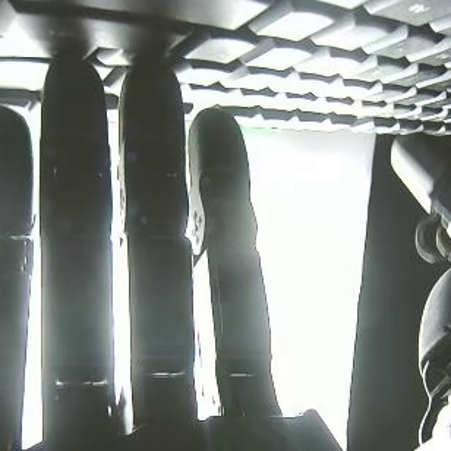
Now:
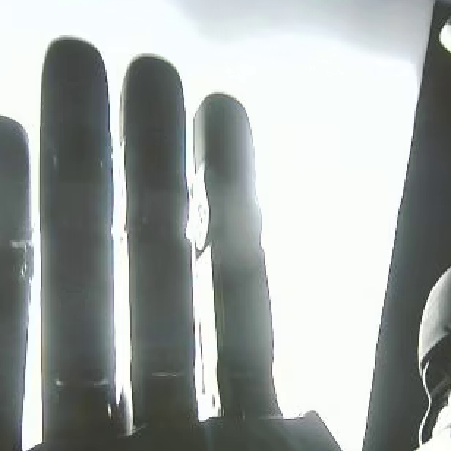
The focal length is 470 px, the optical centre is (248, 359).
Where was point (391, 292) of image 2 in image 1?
[358, 386]
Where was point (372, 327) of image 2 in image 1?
[341, 422]
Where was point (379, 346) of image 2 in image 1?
[350, 439]
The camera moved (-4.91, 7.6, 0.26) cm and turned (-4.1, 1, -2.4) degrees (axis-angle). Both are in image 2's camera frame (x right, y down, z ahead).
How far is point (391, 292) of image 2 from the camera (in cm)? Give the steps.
Match in image 1: (358, 386)
Lens distortion: small
Without the rotation = (358, 386) rotated by (4.1, -1, 2.4) degrees = (349, 357)
Parallax in y = 357 - 292 = 65 px
Pixels from centre = 357 - 359 = -2 px
Depth = (focal length * move down - pixels from centre * move ahead) / parallax = (470 * 7.6 - (-2) * 0.26) / 65 = (3572 - (-0.52)) / 65 = 3572.52 / 65 = 55.0 cm
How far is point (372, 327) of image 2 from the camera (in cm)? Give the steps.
Match in image 1: (341, 422)
Lens distortion: small
Without the rotation = (341, 422) rotated by (4.1, -1, 2.4) degrees = (330, 392)
Parallax in y = 392 - 327 = 65 px
Pixels from centre = 392 - 359 = 33 px
Depth = (focal length * move down - pixels from centre * move ahead) / parallax = (470 * 7.6 - 33 * 0.26) / 65 = (3572 - 8.58) / 65 = 3563.42 / 65 = 54.8 cm
